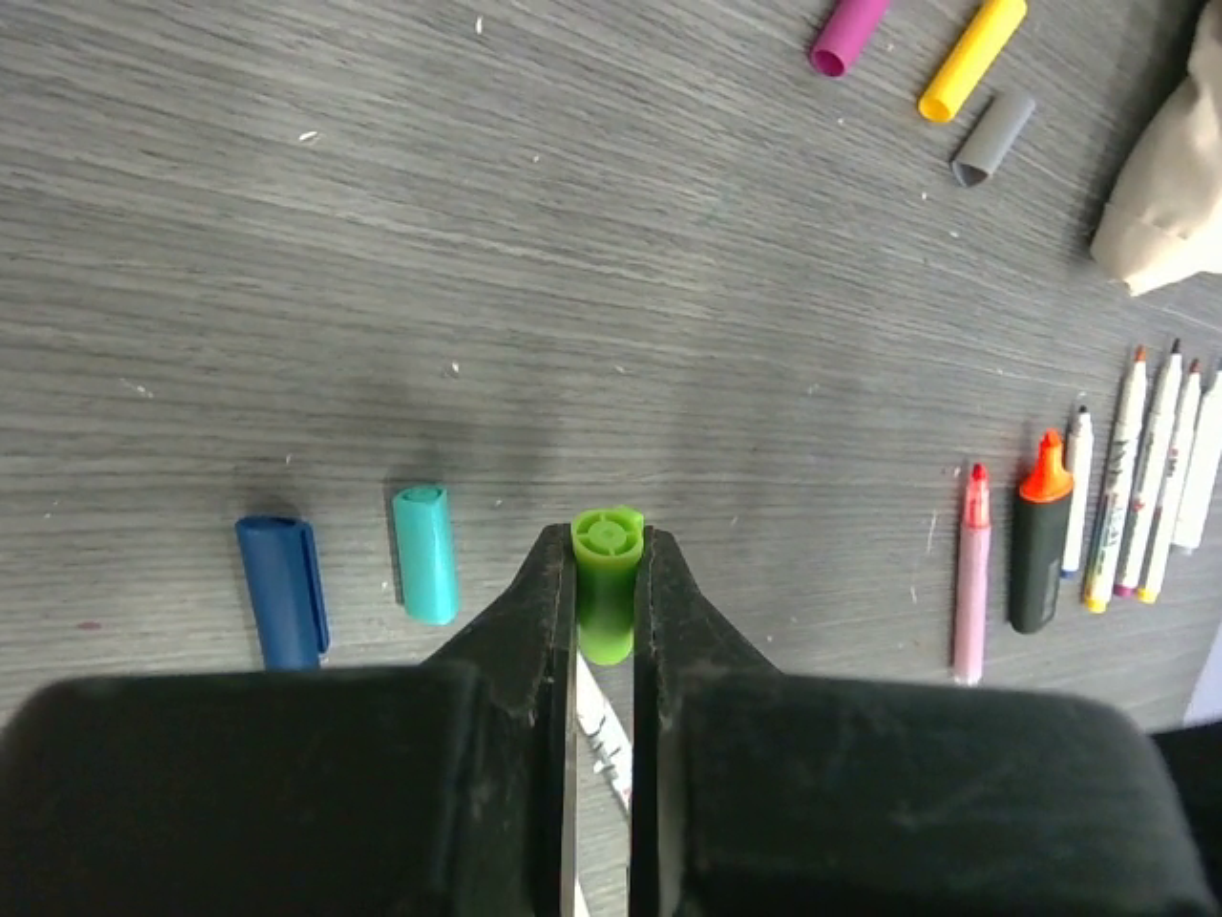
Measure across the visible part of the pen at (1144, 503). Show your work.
Physical size ≈ 13.1 cm
Edge pixels: (1127, 596), (1175, 342)
Size in pixels = √((1175 - 1127)² + (596 - 342)²) = 258 px
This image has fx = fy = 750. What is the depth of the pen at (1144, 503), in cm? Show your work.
Depth = focal length × physical size / size in pixels = 750 × 13.1 / 258 = 38.1 cm
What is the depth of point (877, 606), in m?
0.283
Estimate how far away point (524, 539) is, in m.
0.191
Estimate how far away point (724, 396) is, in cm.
21.4
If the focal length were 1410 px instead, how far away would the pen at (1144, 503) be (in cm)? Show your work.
Depth = focal length × physical size / size in pixels = 1410 × 13.1 / 258 = 71.6 cm
